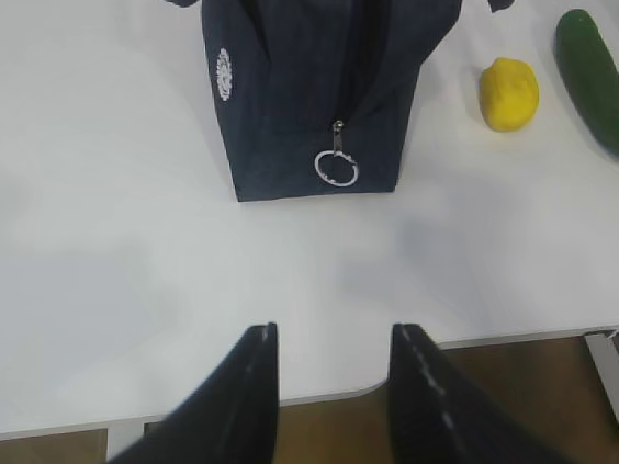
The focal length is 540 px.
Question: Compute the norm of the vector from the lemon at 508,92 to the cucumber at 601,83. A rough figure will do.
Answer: about 8 centimeters

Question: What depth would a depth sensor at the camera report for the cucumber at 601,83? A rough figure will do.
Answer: about 45 centimeters

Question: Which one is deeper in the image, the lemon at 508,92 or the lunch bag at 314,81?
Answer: the lemon

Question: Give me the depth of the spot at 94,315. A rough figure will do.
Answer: about 36 centimeters

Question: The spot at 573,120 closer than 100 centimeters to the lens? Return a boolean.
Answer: true

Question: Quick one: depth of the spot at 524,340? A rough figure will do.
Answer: about 39 centimeters

